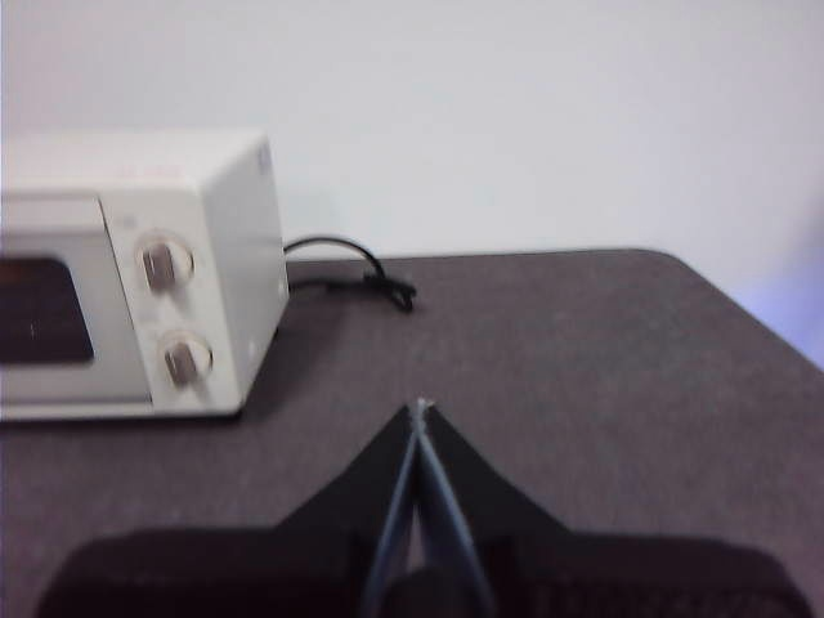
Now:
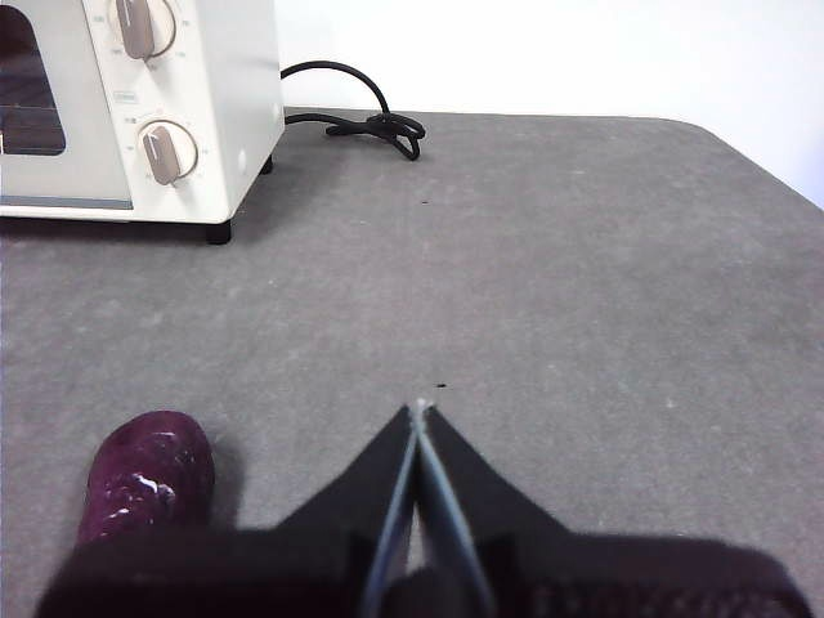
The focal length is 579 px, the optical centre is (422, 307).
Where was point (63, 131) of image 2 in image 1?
[93, 349]
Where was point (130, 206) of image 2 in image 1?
[150, 402]
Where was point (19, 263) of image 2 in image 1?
[48, 462]
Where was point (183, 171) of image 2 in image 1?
[199, 374]
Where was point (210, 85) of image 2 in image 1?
[223, 302]
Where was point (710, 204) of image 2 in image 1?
[684, 344]
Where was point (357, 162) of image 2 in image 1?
[355, 319]
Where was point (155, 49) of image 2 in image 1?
[176, 285]
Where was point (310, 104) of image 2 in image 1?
[311, 258]
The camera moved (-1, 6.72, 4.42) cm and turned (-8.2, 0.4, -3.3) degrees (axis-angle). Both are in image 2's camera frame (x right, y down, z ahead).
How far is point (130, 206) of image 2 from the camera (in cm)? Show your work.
Match in image 1: (150, 402)
Lens distortion: small
Corrected for the turn = (150, 402) rotated by (8.2, -0.4, 3.3) degrees = (146, 303)
Disparity in y = 303 - 206 = 97 px
Pixels from centre = 303 - 307 = -4 px
Depth = (focal length * move down - pixels from centre * move ahead) / disparity = (579 * 6.72 - (-4) * 4.42) / 97 = (3890.88 - (-17.68)) / 97 = 3908.56 / 97 = 40.3 cm
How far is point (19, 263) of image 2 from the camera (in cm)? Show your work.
Match in image 1: (48, 462)
Lens distortion: small
Corrected for the turn = (48, 462) rotated by (8.2, -0.4, 3.3) degrees = (46, 355)
Disparity in y = 355 - 263 = 92 px
Pixels from centre = 355 - 307 = 48 px
Depth = (focal length * move down - pixels from centre * move ahead) / disparity = (579 * 6.72 - 48 * 4.42) / 92 = (3890.88 - 212.16) / 92 = 3678.72 / 92 = 40.0 cm
